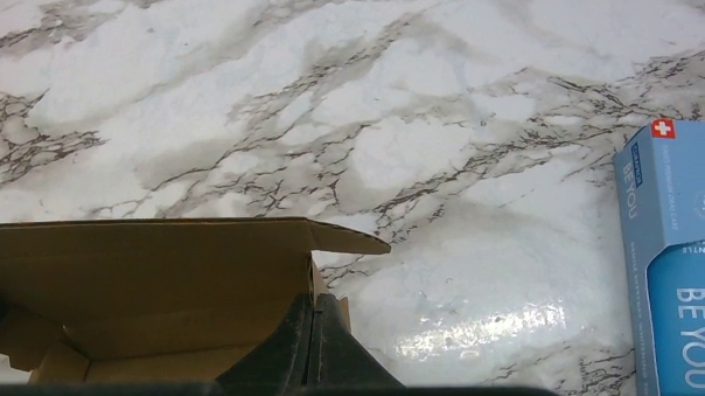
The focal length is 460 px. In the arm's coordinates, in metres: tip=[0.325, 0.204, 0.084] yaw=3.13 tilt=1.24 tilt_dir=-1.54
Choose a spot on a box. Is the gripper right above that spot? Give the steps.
Box: at (660, 166)
Going straight down, the gripper lands at: (338, 344)
Offset right in the image ≈ 0.145 m
Offset up in the image ≈ 0.068 m
Image right, in the arm's axes = (cos(yaw), sin(yaw)) = (cos(3.13), sin(3.13)) = (-1.000, 0.012)
Image up, in the arm's axes = (-sin(yaw), cos(yaw)) = (-0.012, -1.000)
Move = offset right × image right + offset up × image up = 0.145 × (-1.000, 0.012) + 0.068 × (-0.012, -1.000) = (-0.146, -0.066) m
New position = tip + move = (0.325, 0.204) + (-0.146, -0.066) = (0.179, 0.138) m
Distance to move = √((-0.146)² + (-0.066)²) = 0.160 m
Lined up (within 0.02 m)? 0.160 ≥ 0.02, so no
